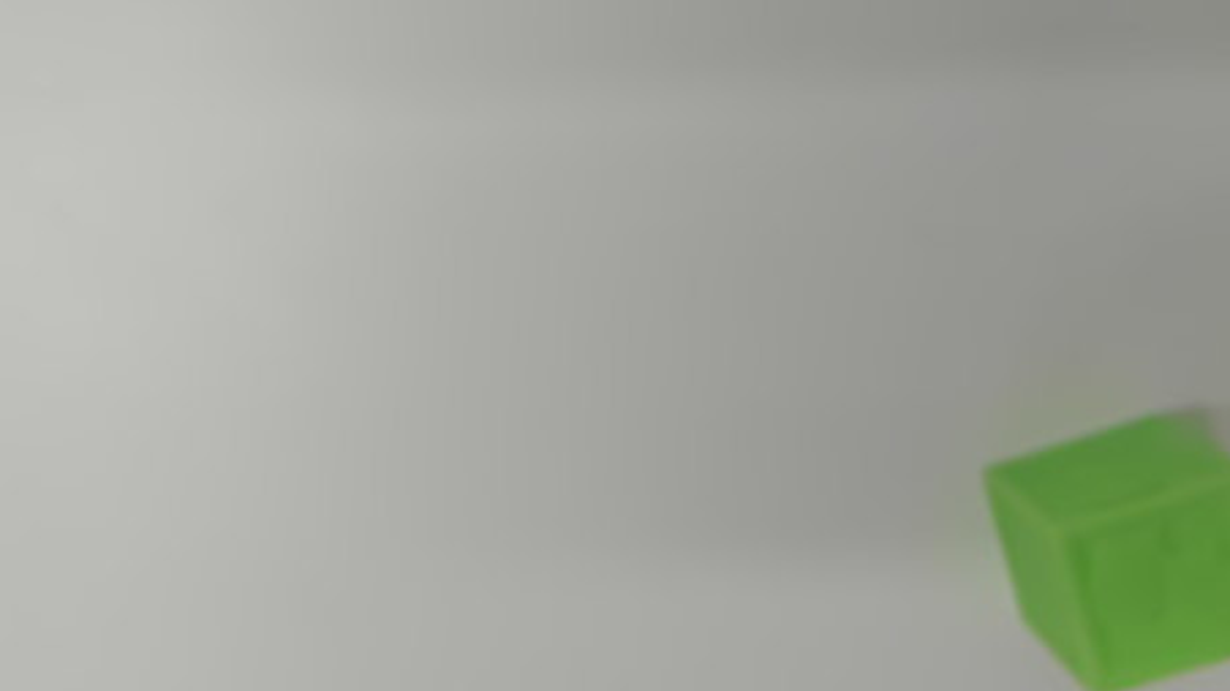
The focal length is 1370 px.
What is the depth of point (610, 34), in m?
0.391
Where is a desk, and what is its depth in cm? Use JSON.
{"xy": [412, 270], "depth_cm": 41.2}
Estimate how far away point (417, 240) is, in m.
0.410
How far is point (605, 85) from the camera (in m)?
0.395
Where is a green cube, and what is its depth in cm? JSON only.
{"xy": [1144, 550], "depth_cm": 36.6}
